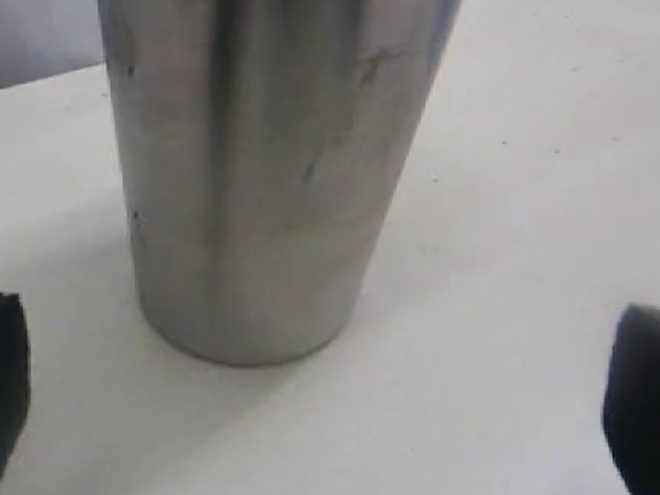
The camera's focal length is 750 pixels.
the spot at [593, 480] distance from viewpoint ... 18.5 cm.
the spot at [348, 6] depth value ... 12.5 cm.
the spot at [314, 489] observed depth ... 17.4 cm.
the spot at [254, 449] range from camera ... 18.0 cm.
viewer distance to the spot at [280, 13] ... 12.3 cm.
